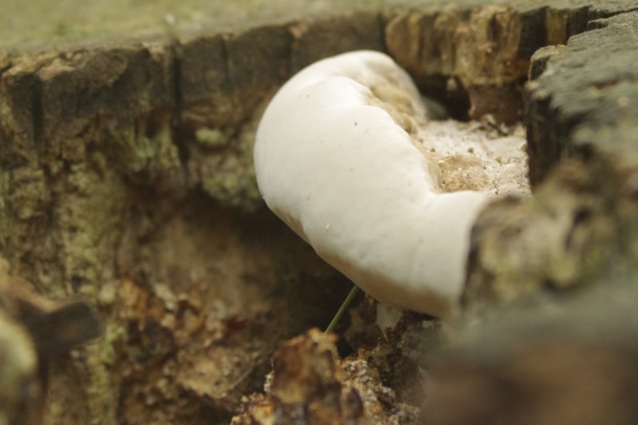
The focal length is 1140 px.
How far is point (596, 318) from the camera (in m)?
0.199
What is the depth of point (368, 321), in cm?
32.4
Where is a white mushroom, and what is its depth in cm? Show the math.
Position in the image: (367, 180)
Edge pixels: (299, 72), (448, 314)
Span in pixels = sqrt((448 - 299)^2 + (314 - 72)^2) = 284 px
Real span: about 7.0 cm
Depth = focal length * real span / span in pixels = 1140 * 7.0 / 284 = 28.1 cm
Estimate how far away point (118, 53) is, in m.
0.349
